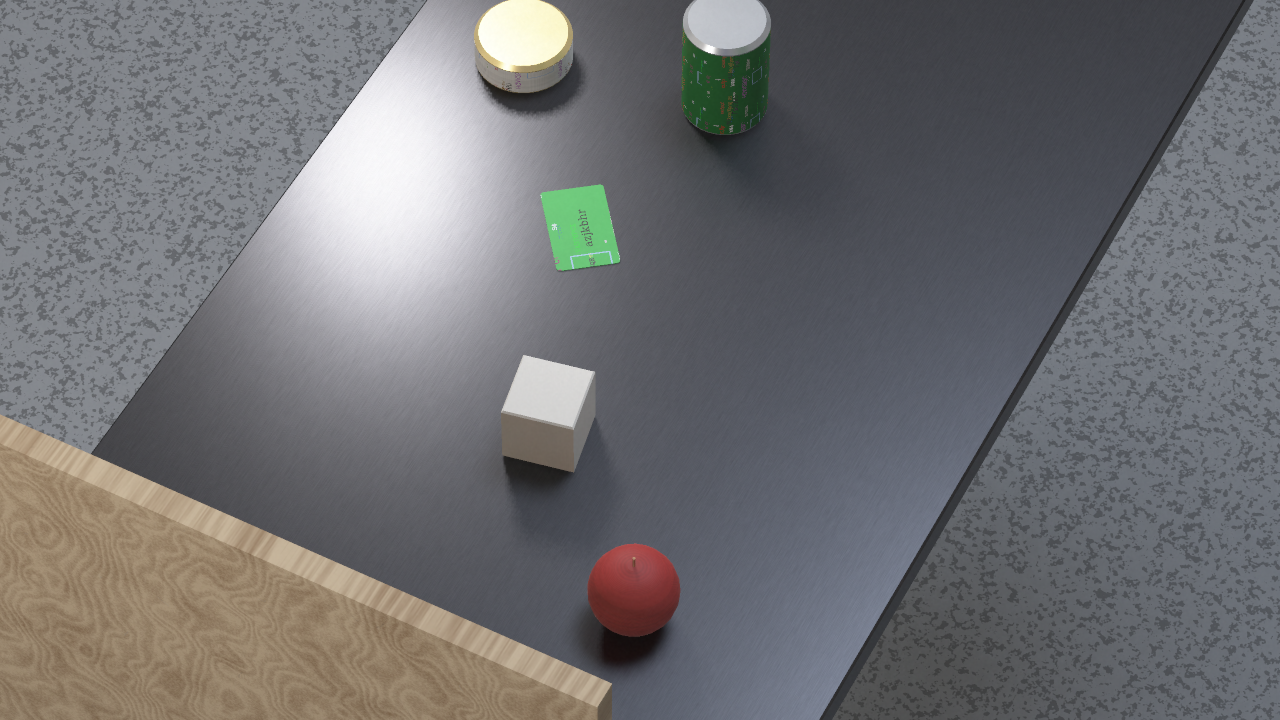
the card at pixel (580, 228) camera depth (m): 3.71
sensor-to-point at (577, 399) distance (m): 3.53
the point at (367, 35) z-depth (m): 5.08
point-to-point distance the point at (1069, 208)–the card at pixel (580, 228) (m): 0.41
